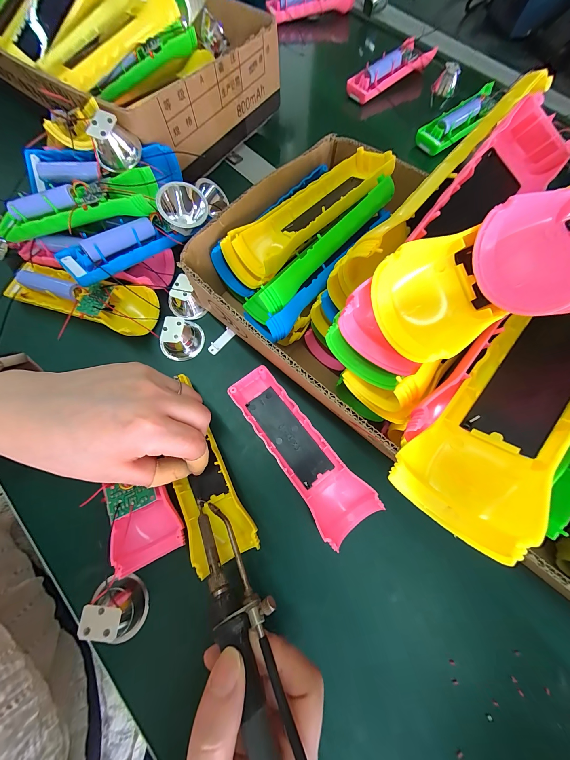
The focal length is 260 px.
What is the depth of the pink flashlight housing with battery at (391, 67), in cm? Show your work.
Edge pixels: (352, 100), (435, 47)
True size ≈ 14.4 cm
Apparent size = √((435 - 352)² + (100 - 47)²) = 98 px
Distance = focal length · true size / apparent size = 260 · 14.4 / 98 = 38.2 cm
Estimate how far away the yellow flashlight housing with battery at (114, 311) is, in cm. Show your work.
Edge pixels: (7, 285), (159, 316)
True size ≈ 15.8 cm
Apparent size = √((159 - 7)² + (316 - 285)²) = 155 px
Distance = focal length · true size / apparent size = 260 · 15.8 / 155 = 26.5 cm
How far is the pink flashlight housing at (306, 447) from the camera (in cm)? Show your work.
Edge pixels: (234, 385), (357, 526)
True size ≈ 16.2 cm
Apparent size = √((357 - 234)² + (526 - 385)²) = 187 px
Distance = focal length · true size / apparent size = 260 · 16.2 / 187 = 22.5 cm
